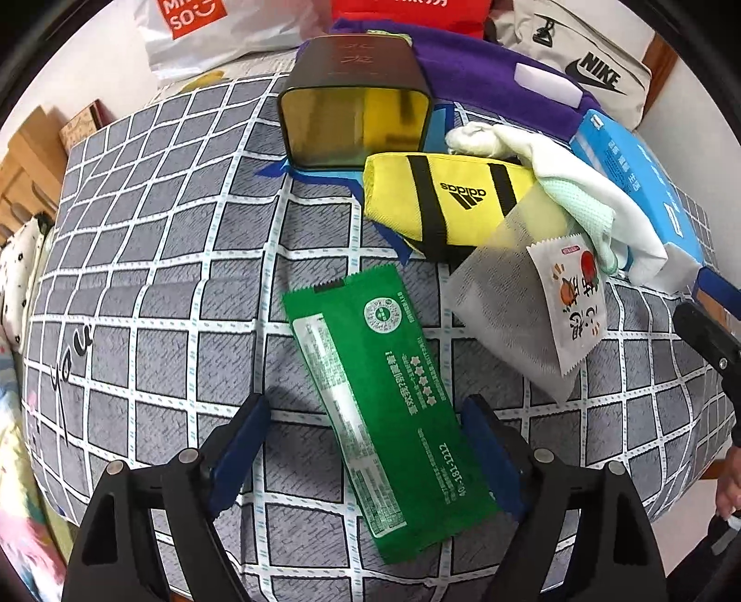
- Of the two, the grey checked bedsheet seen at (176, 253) and the green snack packet, which is closest to the camera? Format: JSON
- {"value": "green snack packet"}
- Would the green snack packet go between two walls 3 cm apart? Format: JSON
- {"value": false}
- The grey checked bedsheet seen at (176, 253) to the green snack packet seen at (412, 469), how far, in centimeters? Round it. Format: JSON
- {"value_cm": 16}
